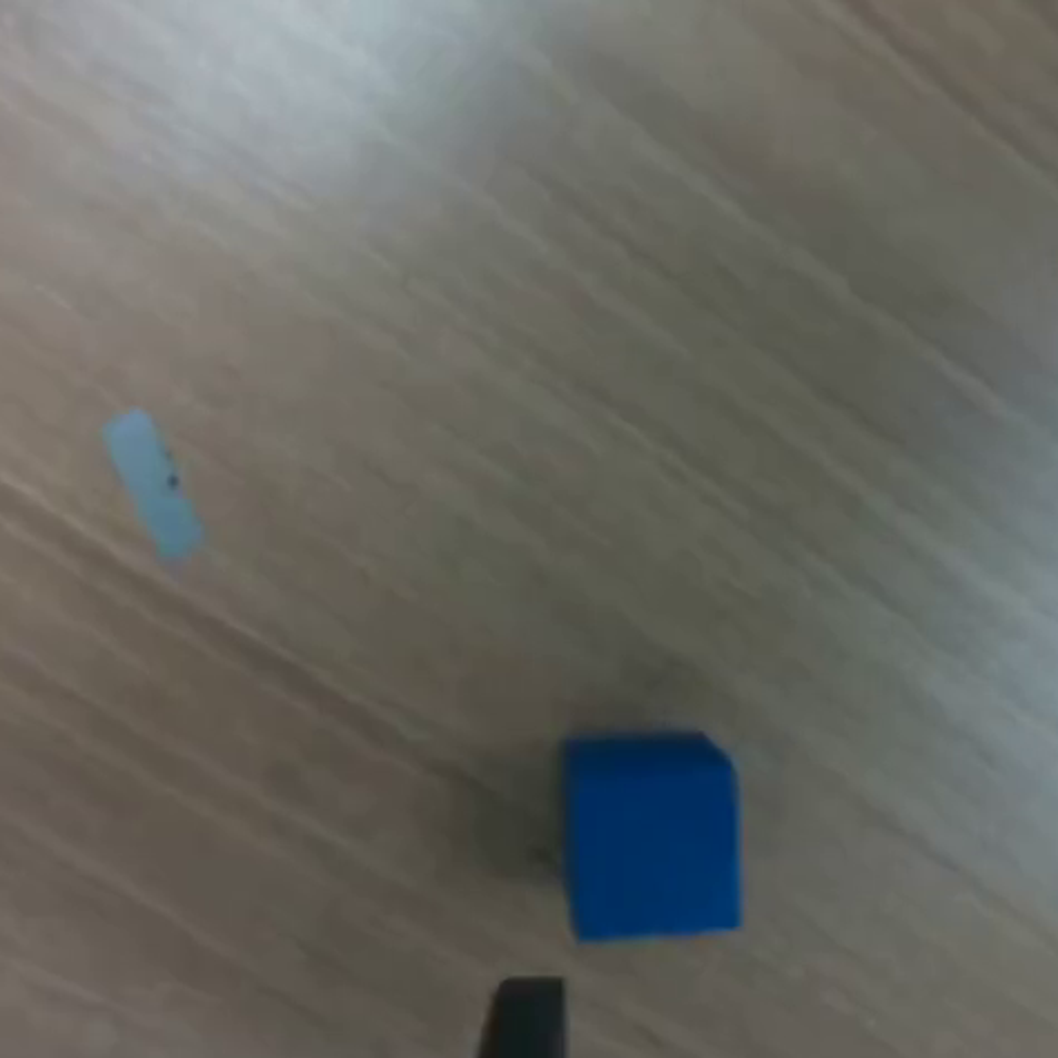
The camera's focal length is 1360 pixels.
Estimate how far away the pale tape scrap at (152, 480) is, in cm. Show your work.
Physical span: about 2.4 cm
Edge pixels: (119, 415), (188, 552)
Apparent span = sqrt((188 - 119)^2 + (552 - 415)^2) = 153 px
Distance = focal length * physical span / apparent span = 1360 * 2.4 / 153 = 21.3 cm
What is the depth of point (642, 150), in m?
0.23
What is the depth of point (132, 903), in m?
0.22
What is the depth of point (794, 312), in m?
0.23
